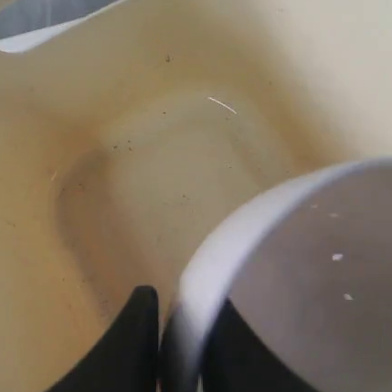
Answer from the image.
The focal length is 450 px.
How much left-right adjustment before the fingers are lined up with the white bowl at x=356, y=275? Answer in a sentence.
Centering the tool tip on the white bowl at x=356, y=275 calls for a sideways translation of 6.5 cm right.
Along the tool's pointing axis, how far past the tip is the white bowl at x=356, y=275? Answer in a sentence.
The white bowl at x=356, y=275 lies ahead of the gripper tips, along the gripper axis, by 4.2 cm.
